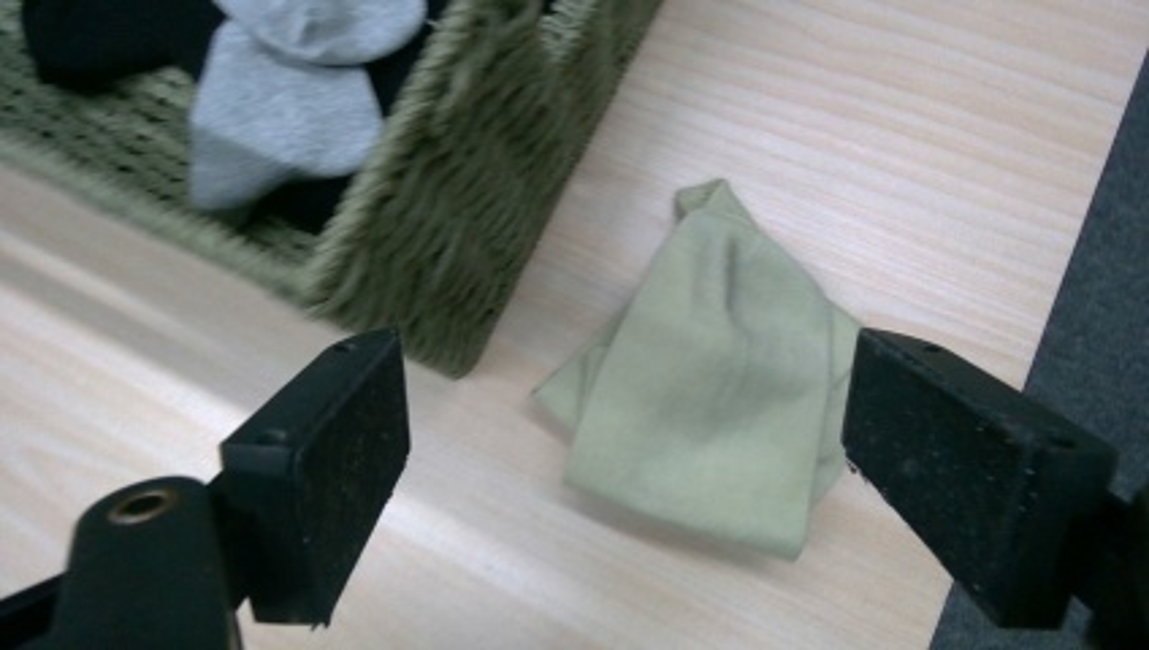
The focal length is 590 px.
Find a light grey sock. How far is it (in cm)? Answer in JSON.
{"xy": [331, 33], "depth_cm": 23.5}
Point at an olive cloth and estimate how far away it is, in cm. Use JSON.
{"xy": [695, 399], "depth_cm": 21.0}
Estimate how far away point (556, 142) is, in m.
0.200
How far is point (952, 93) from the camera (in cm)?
22.7
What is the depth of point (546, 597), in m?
0.212
